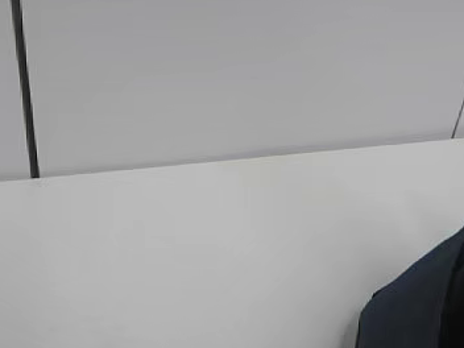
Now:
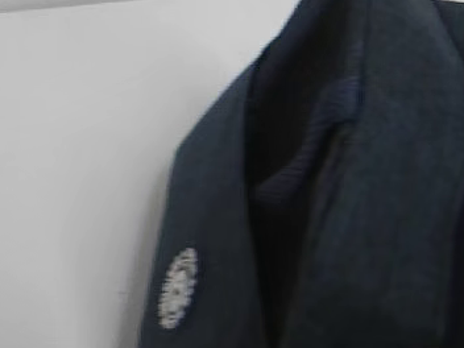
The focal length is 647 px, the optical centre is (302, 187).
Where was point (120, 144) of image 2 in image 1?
[308, 287]
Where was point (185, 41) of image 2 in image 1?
[367, 191]
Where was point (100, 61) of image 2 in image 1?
[292, 208]
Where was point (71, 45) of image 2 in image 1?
[268, 193]
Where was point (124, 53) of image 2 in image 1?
[313, 201]
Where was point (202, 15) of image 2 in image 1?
[383, 167]
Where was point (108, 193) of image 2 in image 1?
[297, 334]
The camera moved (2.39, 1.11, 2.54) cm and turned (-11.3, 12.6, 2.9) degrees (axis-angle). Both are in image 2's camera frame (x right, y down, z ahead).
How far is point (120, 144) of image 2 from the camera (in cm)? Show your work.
In image 1: (308, 287)
Lens distortion: small
Corrected for the turn = (308, 287) rotated by (11.3, -12.6, -2.9) degrees = (166, 162)
Parallax in x = 166 − 120 = 46 px
Pixels from centre = 166 − 302 = -136 px
Depth = (focal length × move right − pixels from centre × move ahead) / parallax = (647 × 2.39 − (-136) × 2.54) / 46 = (1546.33 − (-345.44)) / 46 = 1891.77 / 46 = 41.1 cm
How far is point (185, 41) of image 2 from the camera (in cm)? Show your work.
In image 1: (367, 191)
Lens distortion: small
Corrected for the turn = (367, 191) rotated by (11.3, -12.6, -2.9) degrees = (220, 62)
Parallax in x = 220 − 185 = 35 px
Pixels from centre = 220 − 302 = -82 px
Depth = (focal length × move right − pixels from centre × move ahead) / parallax = (647 × 2.39 − (-82) × 2.54) / 35 = (1546.33 − (-208.28)) / 35 = 1754.61 / 35 = 50.1 cm
